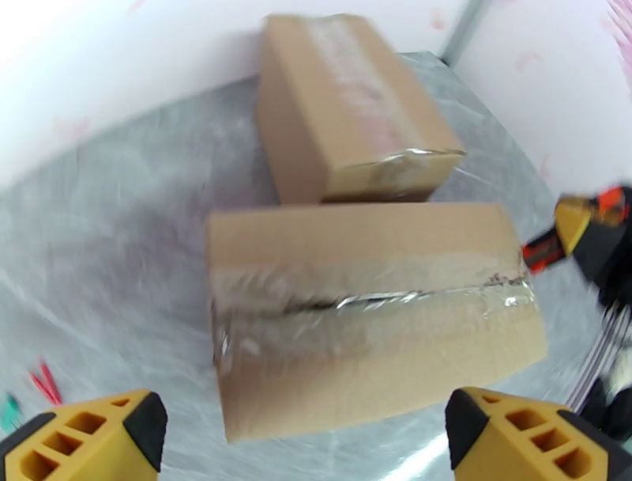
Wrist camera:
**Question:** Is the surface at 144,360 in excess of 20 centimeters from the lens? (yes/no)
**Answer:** Yes.

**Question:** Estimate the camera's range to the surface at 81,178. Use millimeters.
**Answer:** Around 360 millimeters.

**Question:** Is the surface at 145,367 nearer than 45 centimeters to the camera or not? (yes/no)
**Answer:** Yes.

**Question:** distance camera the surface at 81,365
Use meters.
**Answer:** Around 0.275 meters.

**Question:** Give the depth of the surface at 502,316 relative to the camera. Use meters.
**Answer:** Around 0.197 meters.

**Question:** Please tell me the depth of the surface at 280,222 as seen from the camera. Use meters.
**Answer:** Around 0.197 meters.

